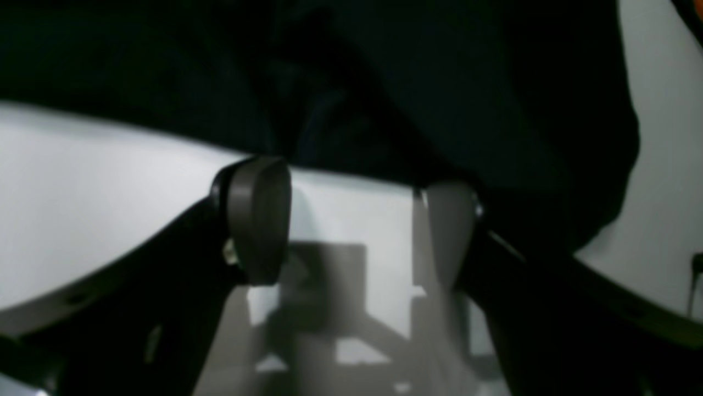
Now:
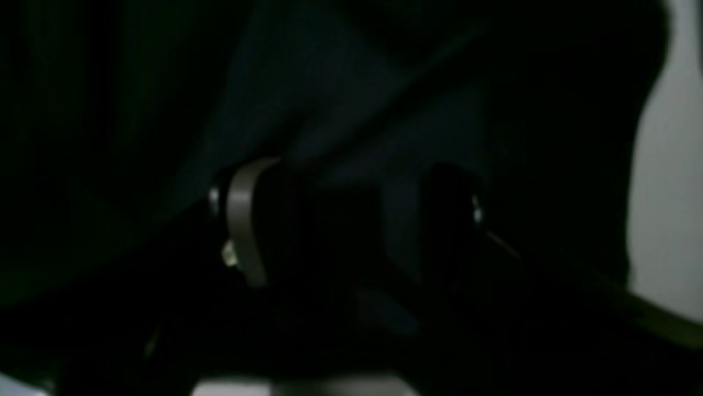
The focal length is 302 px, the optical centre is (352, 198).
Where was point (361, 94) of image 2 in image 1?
out of view
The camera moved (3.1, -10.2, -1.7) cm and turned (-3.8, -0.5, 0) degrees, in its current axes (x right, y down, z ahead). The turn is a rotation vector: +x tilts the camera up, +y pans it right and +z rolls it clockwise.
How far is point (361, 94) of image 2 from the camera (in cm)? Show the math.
Same point in image 1: out of view, so can't triangulate
Depth by eye ~ 14.2 cm
